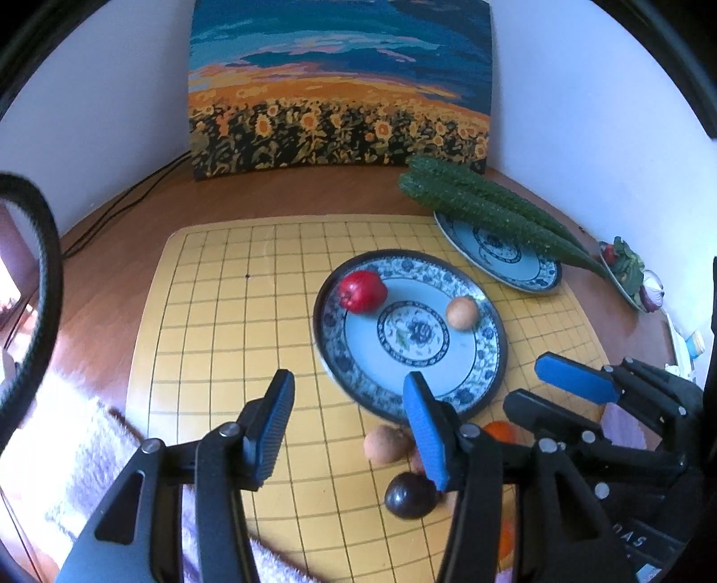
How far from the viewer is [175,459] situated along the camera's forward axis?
0.06m

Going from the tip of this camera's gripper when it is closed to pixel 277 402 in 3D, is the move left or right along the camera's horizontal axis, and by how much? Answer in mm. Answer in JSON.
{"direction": "left", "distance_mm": 25}

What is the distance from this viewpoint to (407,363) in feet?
0.60

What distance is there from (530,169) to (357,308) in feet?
1.72

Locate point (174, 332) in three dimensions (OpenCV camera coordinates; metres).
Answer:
(-0.129, 0.021, 0.177)

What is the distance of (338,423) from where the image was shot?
0.16 metres

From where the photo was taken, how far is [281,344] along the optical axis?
185 millimetres

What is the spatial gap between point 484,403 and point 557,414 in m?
0.07

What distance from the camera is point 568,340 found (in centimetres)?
21.7

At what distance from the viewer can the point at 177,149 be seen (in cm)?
31.9

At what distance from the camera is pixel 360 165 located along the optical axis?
0.37 metres

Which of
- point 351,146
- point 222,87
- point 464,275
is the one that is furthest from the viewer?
point 351,146

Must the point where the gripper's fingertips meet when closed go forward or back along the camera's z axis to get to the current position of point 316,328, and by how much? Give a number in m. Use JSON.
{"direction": "forward", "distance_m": 0.045}

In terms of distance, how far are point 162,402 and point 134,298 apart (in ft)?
0.35

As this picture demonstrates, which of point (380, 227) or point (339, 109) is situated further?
point (339, 109)

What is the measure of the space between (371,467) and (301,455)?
41mm

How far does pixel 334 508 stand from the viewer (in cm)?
12.5

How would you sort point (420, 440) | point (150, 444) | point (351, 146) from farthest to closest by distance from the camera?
point (351, 146)
point (420, 440)
point (150, 444)

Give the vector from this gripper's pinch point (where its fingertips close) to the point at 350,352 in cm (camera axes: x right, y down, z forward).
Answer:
(0.2, -0.3, 5.1)

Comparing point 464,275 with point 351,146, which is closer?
point 464,275

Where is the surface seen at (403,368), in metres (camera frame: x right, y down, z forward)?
(0.038, 0.043, 0.179)

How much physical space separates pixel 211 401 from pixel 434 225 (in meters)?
0.28

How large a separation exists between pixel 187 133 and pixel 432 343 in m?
0.44

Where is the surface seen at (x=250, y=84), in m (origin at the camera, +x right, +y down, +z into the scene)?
(-0.126, -0.289, 0.257)

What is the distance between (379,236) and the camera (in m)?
0.27

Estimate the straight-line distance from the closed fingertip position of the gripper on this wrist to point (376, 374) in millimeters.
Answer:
49
